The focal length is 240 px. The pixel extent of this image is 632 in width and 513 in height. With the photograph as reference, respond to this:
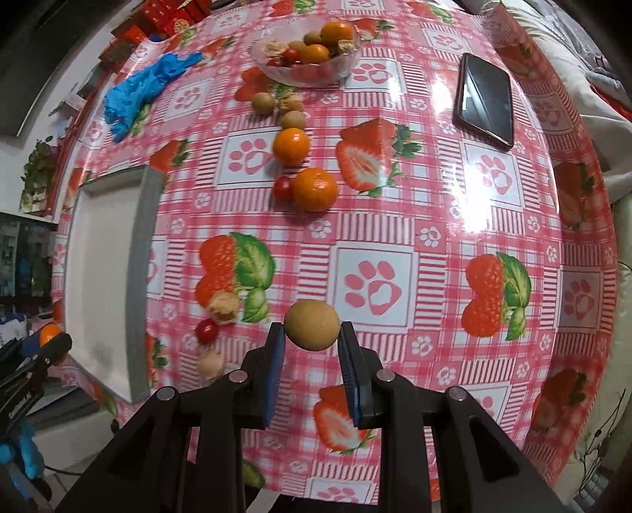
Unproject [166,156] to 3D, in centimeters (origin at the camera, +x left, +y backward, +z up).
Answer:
(19.0, -25.5, 15.0)

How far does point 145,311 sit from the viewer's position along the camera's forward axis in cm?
24.2

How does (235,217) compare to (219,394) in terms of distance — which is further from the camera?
(235,217)

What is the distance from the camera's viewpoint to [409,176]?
0.658ft

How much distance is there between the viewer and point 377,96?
0.685ft

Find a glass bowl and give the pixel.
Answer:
(308, 55)

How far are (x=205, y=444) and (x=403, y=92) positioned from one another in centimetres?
32.0

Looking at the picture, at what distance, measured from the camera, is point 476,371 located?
177 millimetres

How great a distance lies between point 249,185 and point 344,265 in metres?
0.12

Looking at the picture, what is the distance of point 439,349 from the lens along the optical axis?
0.610 ft

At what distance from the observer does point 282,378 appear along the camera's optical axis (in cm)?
20.9

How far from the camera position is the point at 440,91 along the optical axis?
0.20 metres

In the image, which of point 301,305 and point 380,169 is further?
point 380,169

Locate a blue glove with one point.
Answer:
(138, 91)

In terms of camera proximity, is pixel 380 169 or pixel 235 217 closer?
pixel 380 169

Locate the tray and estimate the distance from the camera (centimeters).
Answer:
(139, 276), 23.1 centimeters

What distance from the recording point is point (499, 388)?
0.17 meters

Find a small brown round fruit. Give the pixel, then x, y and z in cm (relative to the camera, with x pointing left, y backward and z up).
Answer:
(311, 324), at (-0.1, -10.9, -2.5)

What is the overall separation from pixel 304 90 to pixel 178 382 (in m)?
0.37

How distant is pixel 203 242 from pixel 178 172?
104mm

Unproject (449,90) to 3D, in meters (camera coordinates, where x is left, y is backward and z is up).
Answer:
(-0.167, -0.196, 0.215)

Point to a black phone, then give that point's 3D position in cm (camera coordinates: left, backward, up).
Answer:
(484, 100), at (-20.7, -17.7, 20.1)
